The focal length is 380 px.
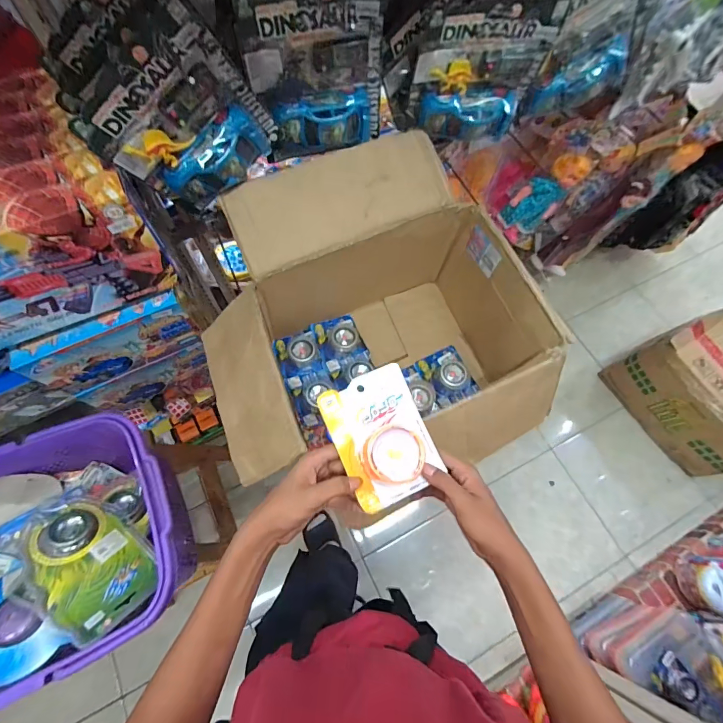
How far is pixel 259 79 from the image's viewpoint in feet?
1.752

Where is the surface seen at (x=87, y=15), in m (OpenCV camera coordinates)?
(-0.336, -0.425, 0.438)

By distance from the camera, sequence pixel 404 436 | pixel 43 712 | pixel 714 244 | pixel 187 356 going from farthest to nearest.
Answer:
1. pixel 714 244
2. pixel 43 712
3. pixel 187 356
4. pixel 404 436

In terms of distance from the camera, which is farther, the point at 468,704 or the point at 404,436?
the point at 404,436

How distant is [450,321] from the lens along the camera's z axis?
0.841m

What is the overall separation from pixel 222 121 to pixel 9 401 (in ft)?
2.267

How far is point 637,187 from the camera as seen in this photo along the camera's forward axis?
1154mm

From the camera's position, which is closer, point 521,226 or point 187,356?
point 187,356

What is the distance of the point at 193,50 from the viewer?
0.429 m

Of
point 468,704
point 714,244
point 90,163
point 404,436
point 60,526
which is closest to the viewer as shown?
point 468,704

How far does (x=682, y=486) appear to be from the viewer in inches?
57.83

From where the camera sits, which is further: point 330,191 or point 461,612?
point 461,612

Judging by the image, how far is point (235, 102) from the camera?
1.646 ft

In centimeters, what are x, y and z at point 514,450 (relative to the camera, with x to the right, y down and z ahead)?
(56.4, 33.0, 145.6)

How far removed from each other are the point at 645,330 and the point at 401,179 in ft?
4.898

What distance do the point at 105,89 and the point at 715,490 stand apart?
2.021m

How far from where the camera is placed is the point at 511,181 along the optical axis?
118.7cm

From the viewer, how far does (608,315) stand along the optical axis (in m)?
1.715

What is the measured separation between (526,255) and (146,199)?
4.708 ft

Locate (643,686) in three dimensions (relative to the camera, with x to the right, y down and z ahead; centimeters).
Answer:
(67.3, 77.8, 97.2)

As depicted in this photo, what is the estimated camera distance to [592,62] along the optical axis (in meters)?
0.663

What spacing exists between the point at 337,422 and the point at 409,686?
0.229 m

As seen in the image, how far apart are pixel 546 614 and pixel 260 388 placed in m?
0.411
